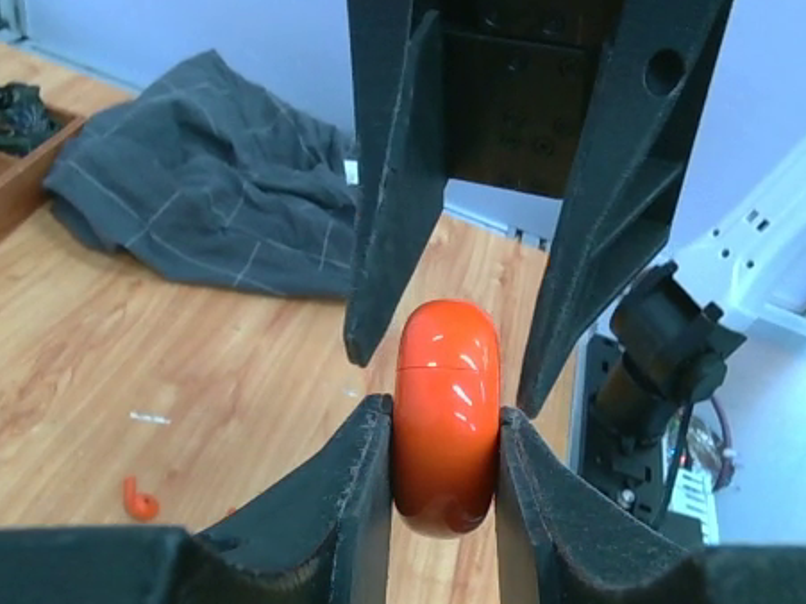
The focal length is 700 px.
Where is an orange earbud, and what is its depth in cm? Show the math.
Position in the image: (445, 402)
Edges: (442, 536), (449, 301)
Size in the image = √((449 − 442)² + (536 − 301)²) = 235 px
Actual size ≈ 4.5 cm
Depth = focal length × actual size / size in the image = 700 × 4.5 / 235 = 13.4 cm
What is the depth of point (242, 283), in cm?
57.3
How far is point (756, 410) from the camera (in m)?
0.676
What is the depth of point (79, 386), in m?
0.467
